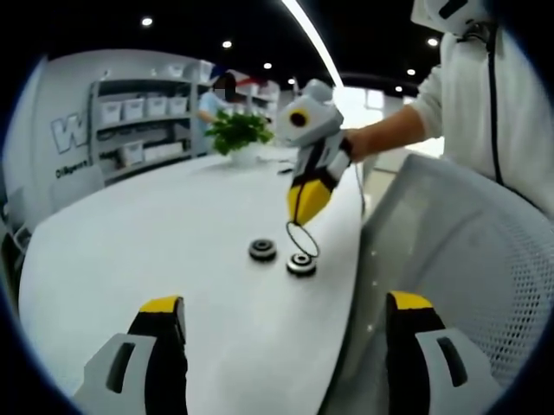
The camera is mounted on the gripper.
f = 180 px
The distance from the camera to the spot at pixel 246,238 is 32.4 cm.
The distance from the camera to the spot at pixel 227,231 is 34.4 cm.
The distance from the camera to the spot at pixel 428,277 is 13.7 cm.
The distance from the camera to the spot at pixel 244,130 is 82.1 cm.
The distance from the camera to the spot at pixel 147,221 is 35.8 cm.
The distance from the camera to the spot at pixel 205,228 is 34.7 cm.
